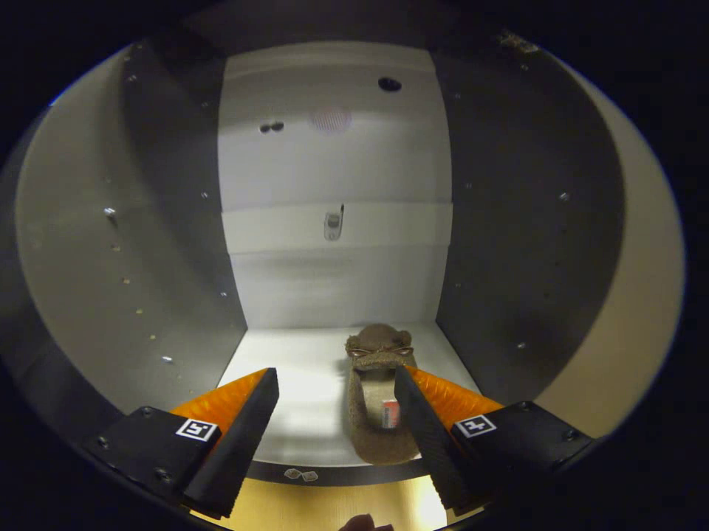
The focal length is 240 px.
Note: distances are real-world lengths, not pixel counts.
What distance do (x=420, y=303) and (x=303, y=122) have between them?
0.392 meters

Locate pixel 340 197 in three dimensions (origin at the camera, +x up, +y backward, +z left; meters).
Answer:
(0.114, -0.340, 0.019)

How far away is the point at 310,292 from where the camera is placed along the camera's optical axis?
0.389m

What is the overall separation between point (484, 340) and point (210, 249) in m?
0.385

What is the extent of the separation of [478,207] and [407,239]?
127 mm

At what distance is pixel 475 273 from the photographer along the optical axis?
30.5 centimetres

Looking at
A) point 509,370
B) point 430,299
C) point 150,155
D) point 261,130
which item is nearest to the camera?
point 150,155

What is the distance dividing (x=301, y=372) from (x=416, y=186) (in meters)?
0.353

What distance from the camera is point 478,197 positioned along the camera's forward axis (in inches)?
10.95

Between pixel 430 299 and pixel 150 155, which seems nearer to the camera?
pixel 150 155

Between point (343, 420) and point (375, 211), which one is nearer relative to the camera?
point (343, 420)

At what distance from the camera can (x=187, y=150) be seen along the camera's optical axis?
0.201m

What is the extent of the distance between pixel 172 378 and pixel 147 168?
0.225 meters

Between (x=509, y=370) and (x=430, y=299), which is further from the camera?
(x=430, y=299)

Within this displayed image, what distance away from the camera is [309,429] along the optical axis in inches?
7.94

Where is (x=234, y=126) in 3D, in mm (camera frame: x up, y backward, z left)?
(245, -275, 174)

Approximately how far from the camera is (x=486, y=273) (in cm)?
27.6

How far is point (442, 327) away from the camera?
40.0 cm

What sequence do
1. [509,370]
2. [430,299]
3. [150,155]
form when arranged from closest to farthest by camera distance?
[150,155]
[509,370]
[430,299]

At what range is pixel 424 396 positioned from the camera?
10.1cm

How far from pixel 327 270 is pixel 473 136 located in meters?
0.318

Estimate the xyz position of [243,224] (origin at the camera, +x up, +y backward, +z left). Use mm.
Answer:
(73, -335, 167)

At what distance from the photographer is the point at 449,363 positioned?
0.313m
